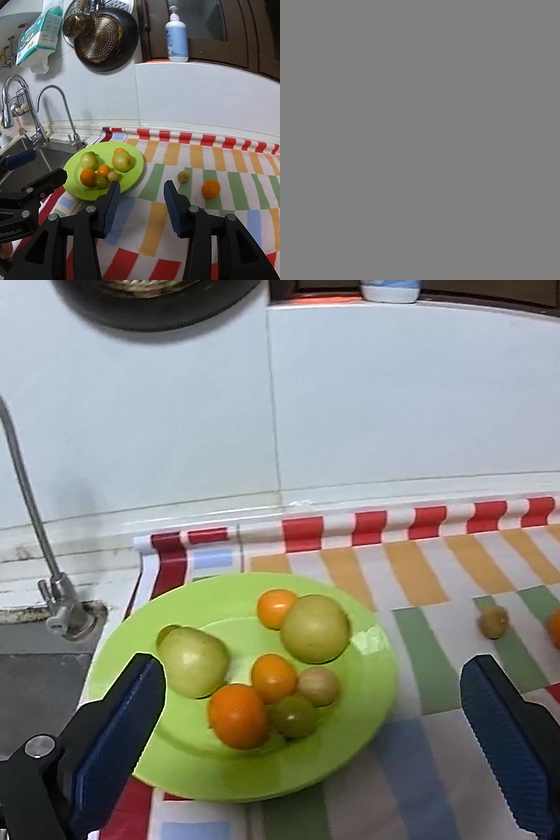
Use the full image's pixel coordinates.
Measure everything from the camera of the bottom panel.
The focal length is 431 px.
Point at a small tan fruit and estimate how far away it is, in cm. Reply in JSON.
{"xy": [318, 686], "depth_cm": 26.4}
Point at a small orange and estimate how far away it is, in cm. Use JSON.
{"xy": [276, 609], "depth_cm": 32.6}
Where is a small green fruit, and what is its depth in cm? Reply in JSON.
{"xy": [295, 717], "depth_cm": 24.2}
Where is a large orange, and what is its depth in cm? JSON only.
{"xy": [238, 715], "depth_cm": 22.9}
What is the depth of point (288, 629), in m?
0.295
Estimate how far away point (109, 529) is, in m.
0.427
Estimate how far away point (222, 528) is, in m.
0.422
